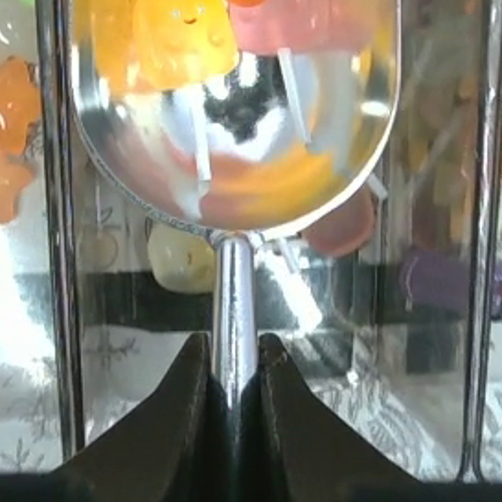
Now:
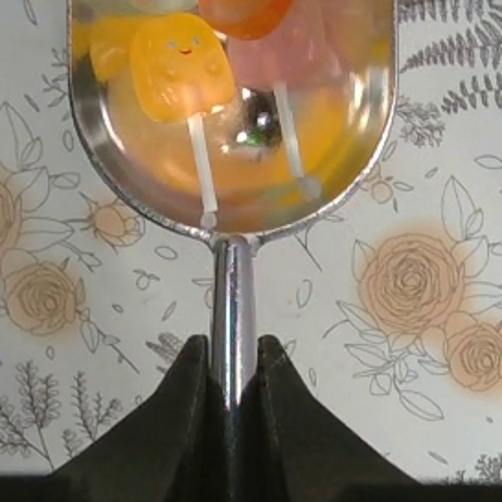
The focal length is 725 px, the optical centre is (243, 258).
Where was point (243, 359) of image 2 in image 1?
moved
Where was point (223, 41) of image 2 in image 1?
moved
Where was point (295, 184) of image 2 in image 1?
moved
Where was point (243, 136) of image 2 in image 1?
moved
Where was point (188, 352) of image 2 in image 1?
on the gripper
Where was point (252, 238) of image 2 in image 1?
moved
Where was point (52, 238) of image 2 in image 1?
out of view
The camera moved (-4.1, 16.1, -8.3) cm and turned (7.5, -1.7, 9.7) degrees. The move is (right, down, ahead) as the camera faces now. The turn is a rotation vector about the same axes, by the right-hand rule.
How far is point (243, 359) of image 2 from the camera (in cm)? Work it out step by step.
In image 1: it moved, so can't triangulate
Depth ~ 11.8 cm
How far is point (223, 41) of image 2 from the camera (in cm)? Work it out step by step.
In image 1: it moved, so can't triangulate
Depth ~ 12.6 cm
